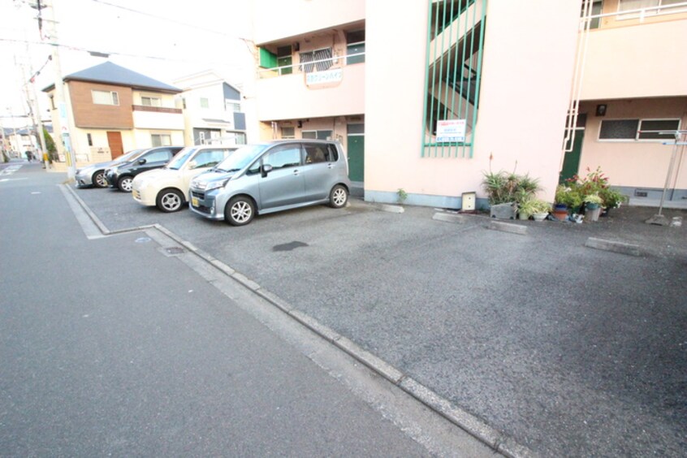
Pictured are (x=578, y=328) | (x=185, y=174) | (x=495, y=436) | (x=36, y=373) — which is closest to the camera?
(x=495, y=436)

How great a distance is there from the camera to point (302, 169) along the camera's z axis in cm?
801

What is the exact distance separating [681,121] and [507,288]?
955 cm

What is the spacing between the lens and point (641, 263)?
4812 millimetres

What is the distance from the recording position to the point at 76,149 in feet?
78.8

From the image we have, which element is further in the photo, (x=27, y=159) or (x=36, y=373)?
(x=27, y=159)

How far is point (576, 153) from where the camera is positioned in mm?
10297

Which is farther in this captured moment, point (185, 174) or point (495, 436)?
point (185, 174)

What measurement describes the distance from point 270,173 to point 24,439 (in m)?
6.06

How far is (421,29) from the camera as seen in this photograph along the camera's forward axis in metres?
8.18

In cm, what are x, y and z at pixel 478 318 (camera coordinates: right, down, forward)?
(139, 92, 337)

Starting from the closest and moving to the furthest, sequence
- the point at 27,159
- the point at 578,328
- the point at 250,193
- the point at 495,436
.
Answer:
the point at 495,436 < the point at 578,328 < the point at 250,193 < the point at 27,159

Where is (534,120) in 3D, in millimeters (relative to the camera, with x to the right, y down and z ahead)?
(4190, -2375, 7199)

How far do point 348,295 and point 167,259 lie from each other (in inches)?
128

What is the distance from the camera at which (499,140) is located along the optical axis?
7707 mm

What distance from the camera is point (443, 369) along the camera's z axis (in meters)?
2.63

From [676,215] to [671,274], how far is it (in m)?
4.92

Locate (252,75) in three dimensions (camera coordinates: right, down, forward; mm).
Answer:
(-3879, -6558, 14078)

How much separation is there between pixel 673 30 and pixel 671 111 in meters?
2.61

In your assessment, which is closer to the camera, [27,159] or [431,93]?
[431,93]

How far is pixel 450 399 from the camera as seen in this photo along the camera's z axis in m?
2.33

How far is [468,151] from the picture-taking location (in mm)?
8117

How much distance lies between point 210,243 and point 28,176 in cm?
2228
